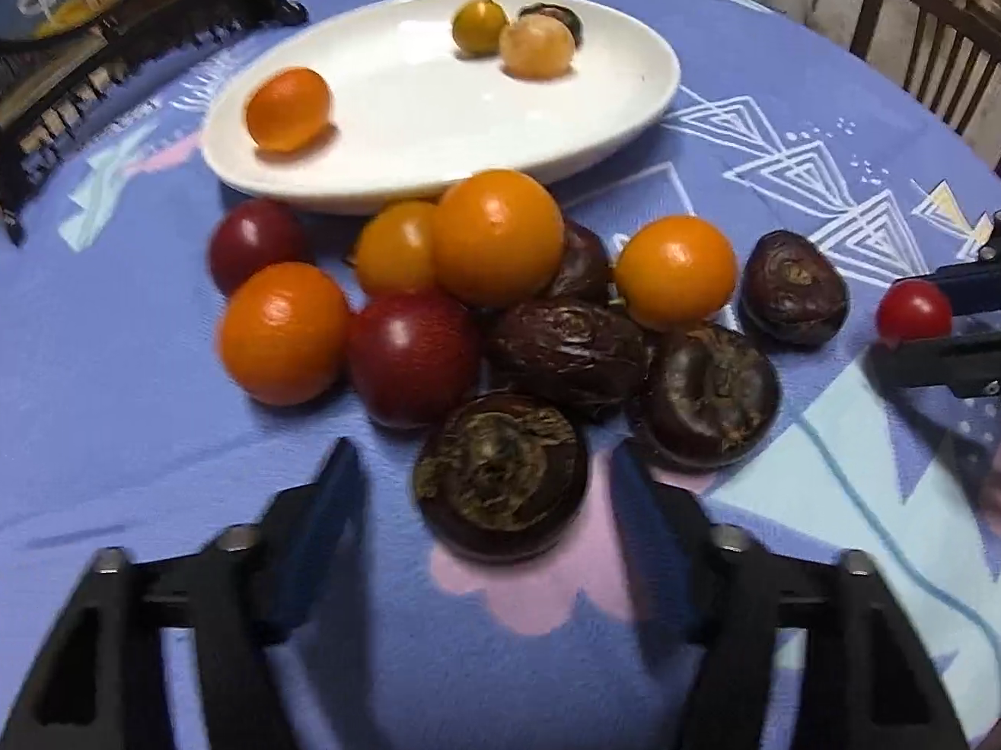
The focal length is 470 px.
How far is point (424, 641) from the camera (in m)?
0.10
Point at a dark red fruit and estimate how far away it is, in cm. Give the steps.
Pixel: (415, 346)
Endpoints: (410, 294), (418, 426)
Apparent span = √((418 - 410)² + (426 - 294)²) = 132 px
True span ≈ 3.3 cm
Depth = focal length × true span / apparent span = 470 × 3.3 / 132 = 11.8 cm
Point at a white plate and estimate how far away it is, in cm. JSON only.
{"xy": [419, 115], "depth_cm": 22.4}
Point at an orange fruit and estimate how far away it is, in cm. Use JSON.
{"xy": [284, 325], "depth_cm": 11.8}
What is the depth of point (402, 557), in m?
0.11
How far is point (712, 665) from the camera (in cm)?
4.7
